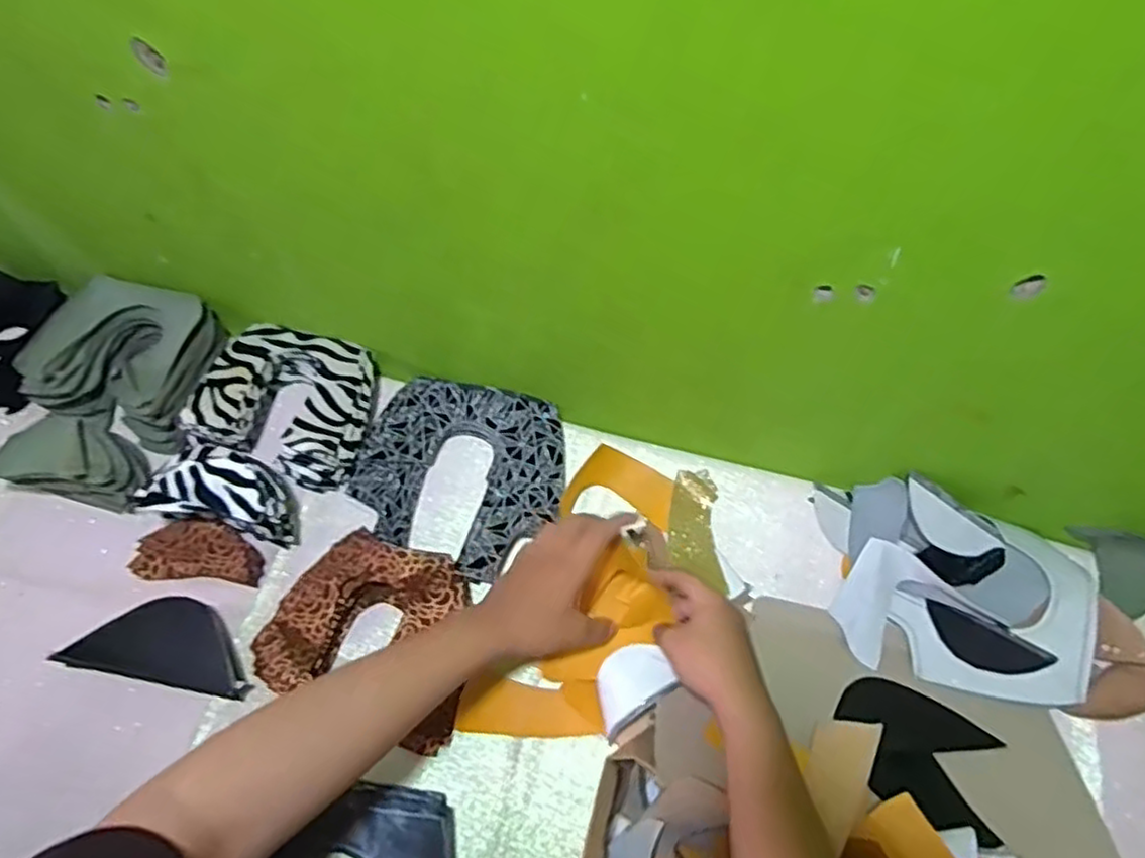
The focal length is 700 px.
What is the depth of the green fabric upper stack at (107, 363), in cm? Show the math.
Endpoints: (16, 365), (182, 433)
Real size ~ 17.8 cm
Size in pixels = sqrt((182 - 16)**2 + (433 - 365)**2) = 179 px
Distance = focal length * real size / size in pixels = 700 * 17.8 / 179 = 69.6 cm
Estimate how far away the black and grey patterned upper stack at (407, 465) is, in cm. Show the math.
Endpoints: (370, 426), (556, 514)
Real size ~ 19.3 cm
Size in pixels = sqrt((556 - 370)**2 + (514 - 426)**2) = 206 px
Distance = focal length * real size / size in pixels = 700 * 19.3 / 206 = 65.6 cm
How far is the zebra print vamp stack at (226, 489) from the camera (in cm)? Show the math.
Endpoints: (135, 492), (298, 535)
Real size ~ 15.0 cm
Size in pixels = sqrt((298 - 135)**2 + (535 - 492)**2) = 169 px
Distance = focal length * real size / size in pixels = 700 * 15.0 / 169 = 62.1 cm
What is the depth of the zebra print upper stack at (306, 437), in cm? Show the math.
Endpoints: (207, 369), (364, 437)
Real size ~ 16.6 cm
Size in pixels = sqrt((364 - 207)**2 + (437 - 369)**2) = 171 px
Distance = focal length * real size / size in pixels = 700 * 16.6 / 171 = 68.0 cm
